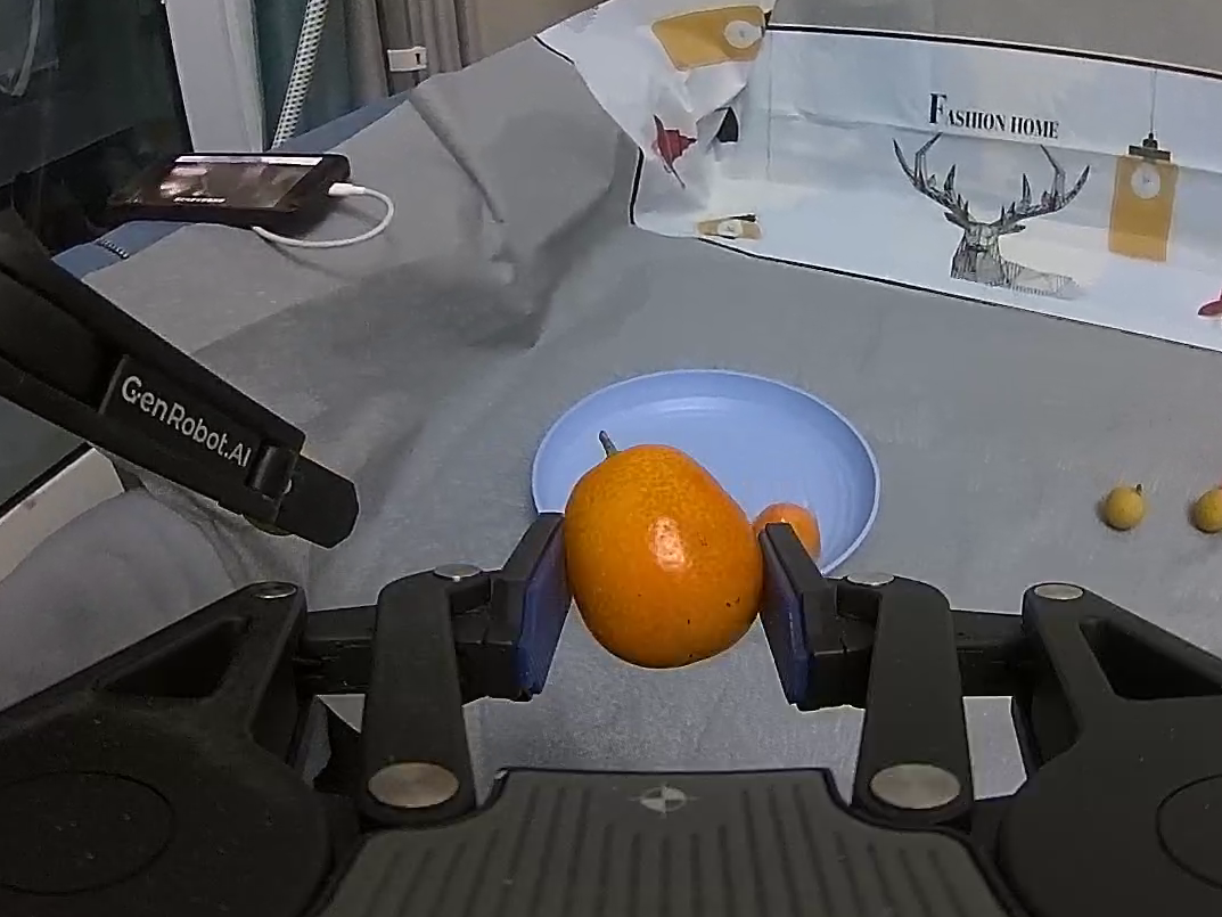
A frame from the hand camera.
| the large orange at column 664, row 563 width | 2.9 cm |
| distance from camera to the blue plate | 52.9 cm |
